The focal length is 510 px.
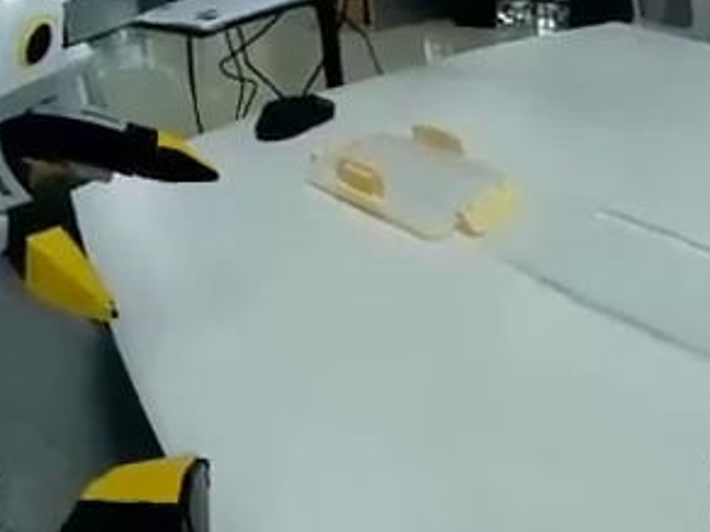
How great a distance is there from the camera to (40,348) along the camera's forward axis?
311 mm

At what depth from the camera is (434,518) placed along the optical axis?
20.2 centimetres

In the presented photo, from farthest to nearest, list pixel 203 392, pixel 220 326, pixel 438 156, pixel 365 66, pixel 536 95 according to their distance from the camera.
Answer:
pixel 365 66 → pixel 536 95 → pixel 438 156 → pixel 220 326 → pixel 203 392

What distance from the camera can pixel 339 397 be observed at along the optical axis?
0.266 meters

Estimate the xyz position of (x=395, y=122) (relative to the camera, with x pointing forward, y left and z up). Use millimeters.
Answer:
(567, -43, 163)

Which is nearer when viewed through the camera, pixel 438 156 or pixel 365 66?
pixel 438 156

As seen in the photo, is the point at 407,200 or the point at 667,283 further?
the point at 407,200

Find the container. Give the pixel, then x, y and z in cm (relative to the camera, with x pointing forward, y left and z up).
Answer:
(409, 185), at (42.8, -4.6, 6.8)

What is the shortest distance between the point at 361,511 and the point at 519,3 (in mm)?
5249

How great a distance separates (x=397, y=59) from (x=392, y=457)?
12.150 feet

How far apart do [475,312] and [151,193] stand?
35.6 centimetres

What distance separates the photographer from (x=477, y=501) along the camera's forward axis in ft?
0.674

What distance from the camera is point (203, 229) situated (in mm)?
425

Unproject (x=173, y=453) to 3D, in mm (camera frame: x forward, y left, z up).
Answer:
(247, 98, -98)

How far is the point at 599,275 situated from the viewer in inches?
12.23

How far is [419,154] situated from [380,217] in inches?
4.39

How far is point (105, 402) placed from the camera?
280mm

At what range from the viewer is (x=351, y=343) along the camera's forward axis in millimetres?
297
